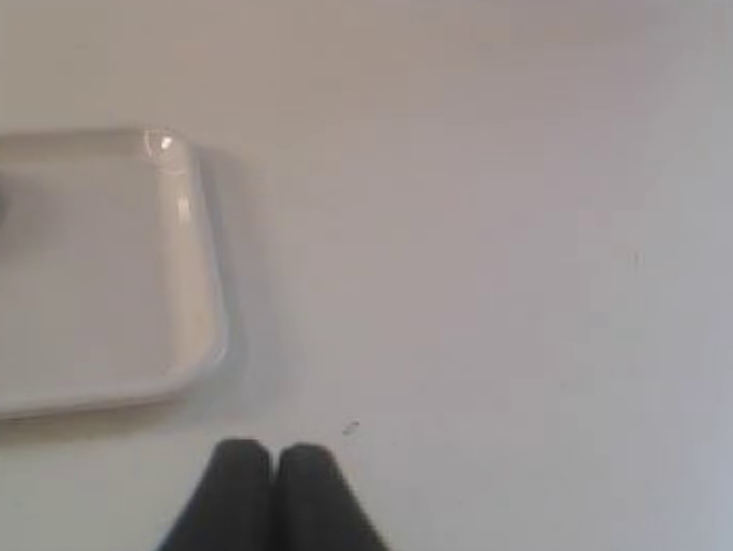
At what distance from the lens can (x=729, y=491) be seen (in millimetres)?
355

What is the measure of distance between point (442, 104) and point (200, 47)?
153 mm

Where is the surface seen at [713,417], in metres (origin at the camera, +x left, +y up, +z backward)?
(-0.121, -0.049, -0.382)

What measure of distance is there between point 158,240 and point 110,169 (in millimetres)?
66

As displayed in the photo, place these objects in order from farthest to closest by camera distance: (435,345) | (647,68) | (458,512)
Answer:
(647,68) > (435,345) > (458,512)

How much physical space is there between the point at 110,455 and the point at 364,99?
10.99 inches

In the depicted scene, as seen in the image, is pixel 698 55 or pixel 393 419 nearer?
pixel 393 419

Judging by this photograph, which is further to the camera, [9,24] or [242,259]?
[9,24]

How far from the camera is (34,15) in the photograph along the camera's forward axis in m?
0.630

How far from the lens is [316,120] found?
1.775 feet

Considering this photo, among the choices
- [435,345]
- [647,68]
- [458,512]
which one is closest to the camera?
[458,512]

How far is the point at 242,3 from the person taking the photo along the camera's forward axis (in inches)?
26.09

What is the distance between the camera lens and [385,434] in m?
0.364

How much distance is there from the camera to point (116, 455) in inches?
13.72

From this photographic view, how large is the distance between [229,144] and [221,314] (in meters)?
0.139

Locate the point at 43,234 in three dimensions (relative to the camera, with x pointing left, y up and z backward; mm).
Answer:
(141, 18, -442)

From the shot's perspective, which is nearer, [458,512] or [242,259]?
[458,512]

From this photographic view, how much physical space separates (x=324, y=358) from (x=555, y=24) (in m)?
0.347

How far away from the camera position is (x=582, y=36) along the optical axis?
63.9 cm

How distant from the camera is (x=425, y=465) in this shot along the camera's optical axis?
0.354 metres

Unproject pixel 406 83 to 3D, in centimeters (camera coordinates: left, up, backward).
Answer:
(-2.2, 10.8, -58.1)

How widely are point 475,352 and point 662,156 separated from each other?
0.609 ft

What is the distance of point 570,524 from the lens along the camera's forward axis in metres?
0.339
